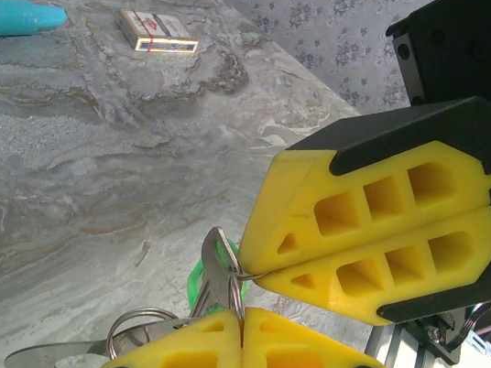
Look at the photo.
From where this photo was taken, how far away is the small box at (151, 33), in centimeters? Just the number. 43.3
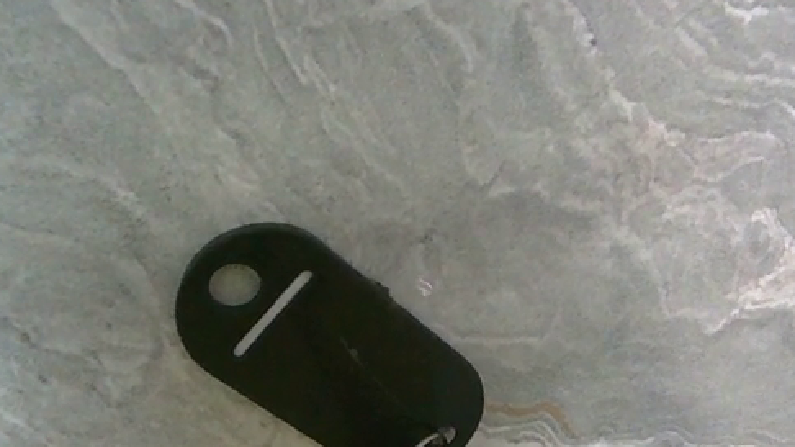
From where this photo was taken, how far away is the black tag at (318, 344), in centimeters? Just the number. 8.5
